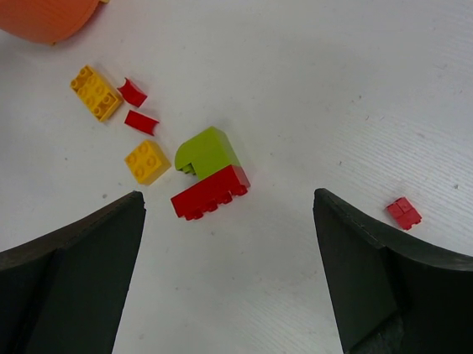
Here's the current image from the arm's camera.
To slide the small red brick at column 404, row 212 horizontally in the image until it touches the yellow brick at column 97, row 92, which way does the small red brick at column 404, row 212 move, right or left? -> left
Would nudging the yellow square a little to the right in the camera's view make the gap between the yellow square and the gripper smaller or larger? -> smaller
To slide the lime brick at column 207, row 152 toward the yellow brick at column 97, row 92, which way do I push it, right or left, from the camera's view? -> left
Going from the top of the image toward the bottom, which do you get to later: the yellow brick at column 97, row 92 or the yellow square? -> the yellow square
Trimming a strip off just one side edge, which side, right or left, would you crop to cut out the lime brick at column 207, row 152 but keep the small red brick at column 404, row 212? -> left
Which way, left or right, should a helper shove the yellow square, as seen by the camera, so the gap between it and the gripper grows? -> left
